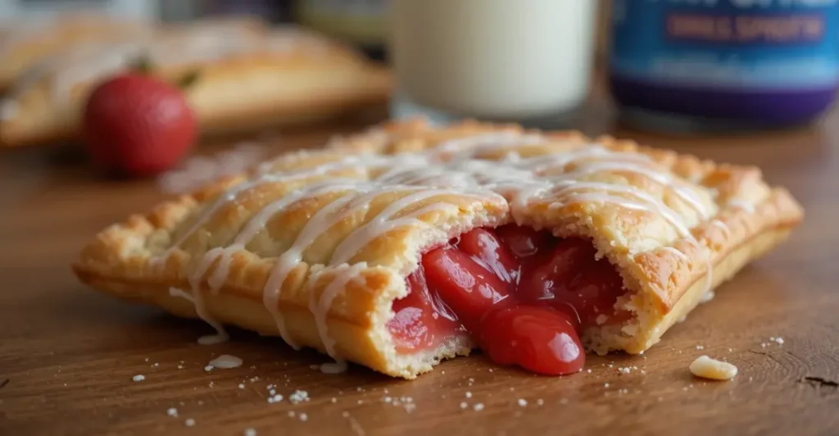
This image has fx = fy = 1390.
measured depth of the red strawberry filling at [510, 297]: 243 millimeters
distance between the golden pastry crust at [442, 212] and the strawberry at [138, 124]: 132 millimeters
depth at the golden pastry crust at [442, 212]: 235 millimeters
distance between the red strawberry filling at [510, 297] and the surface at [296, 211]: 40 millimeters
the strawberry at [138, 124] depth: 343 millimeters
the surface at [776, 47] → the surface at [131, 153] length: 170 millimeters
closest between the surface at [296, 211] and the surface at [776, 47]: the surface at [296, 211]
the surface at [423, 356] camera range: 233 millimeters
